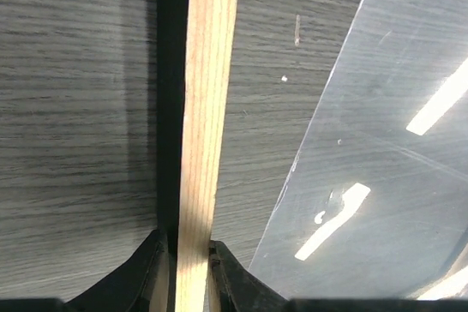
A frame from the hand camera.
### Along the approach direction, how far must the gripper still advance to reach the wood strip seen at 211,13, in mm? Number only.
28

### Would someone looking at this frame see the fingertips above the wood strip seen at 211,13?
no

